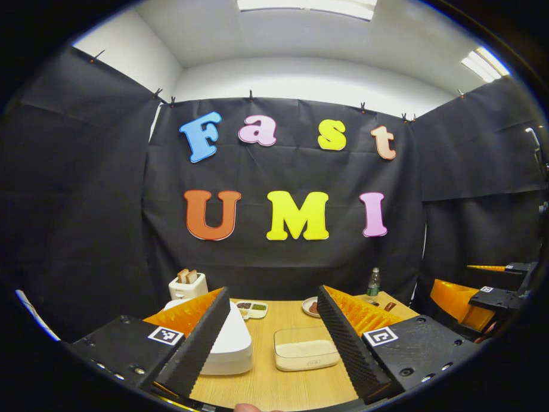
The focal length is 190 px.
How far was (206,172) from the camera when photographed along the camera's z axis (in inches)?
37.90

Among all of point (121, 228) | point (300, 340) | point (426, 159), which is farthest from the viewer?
point (426, 159)

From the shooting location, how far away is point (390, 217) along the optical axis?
0.953 meters

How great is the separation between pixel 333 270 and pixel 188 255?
2.605ft

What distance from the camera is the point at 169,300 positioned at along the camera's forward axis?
2.870 ft

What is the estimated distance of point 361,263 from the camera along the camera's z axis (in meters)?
0.964

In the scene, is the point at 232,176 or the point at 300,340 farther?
the point at 232,176

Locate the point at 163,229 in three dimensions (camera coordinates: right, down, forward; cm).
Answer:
(-60.2, 14.5, 90.0)

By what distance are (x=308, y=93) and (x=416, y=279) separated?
1581 millimetres

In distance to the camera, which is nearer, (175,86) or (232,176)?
(232,176)

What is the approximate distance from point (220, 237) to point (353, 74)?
1719mm

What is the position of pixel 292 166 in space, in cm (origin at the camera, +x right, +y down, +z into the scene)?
(9.6, -24.5, 100.2)

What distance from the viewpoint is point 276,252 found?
0.953m

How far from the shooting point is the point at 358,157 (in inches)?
38.99

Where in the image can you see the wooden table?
(270, 383)

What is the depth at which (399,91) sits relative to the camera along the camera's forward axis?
1.023 m

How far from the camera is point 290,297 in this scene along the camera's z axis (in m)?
0.927

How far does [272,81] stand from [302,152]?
787mm
